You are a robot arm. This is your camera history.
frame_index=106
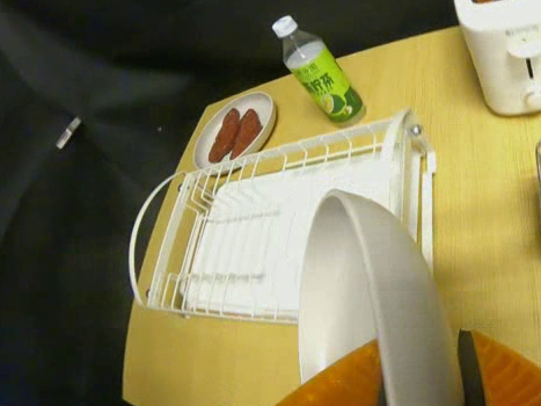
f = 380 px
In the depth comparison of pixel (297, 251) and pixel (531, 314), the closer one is pixel (531, 314).
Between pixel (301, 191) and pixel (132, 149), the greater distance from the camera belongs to pixel (132, 149).
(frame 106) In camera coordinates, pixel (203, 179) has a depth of 73 centimeters.
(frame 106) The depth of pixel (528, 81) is 32 centimeters.
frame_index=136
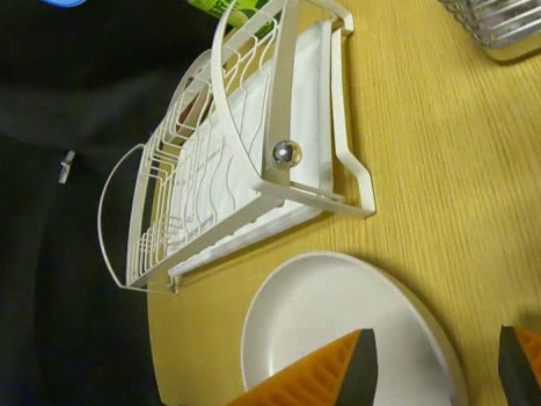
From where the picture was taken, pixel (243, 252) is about 40 centimeters away.
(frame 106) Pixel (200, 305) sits 57 centimeters from the camera.
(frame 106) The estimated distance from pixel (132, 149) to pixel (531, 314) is 109 centimeters.
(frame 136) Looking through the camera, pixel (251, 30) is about 38 centimeters away.
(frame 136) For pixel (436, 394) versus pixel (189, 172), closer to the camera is pixel (436, 394).
